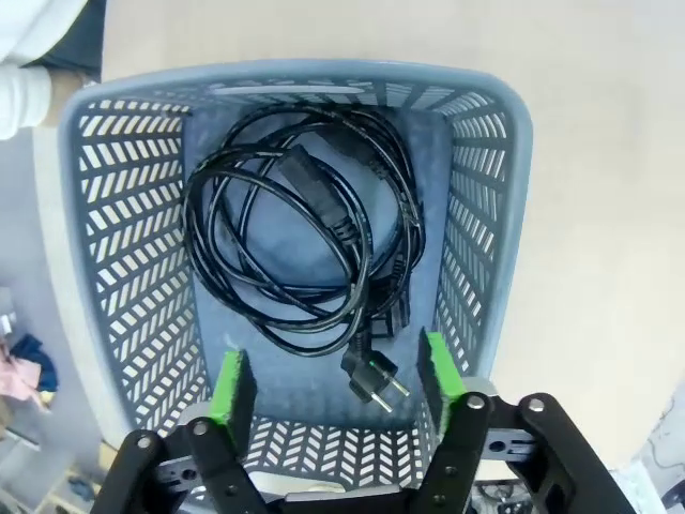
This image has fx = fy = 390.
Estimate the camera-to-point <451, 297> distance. 25 centimetres
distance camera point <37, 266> 148 centimetres
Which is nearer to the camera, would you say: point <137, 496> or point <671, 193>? Point <137, 496>
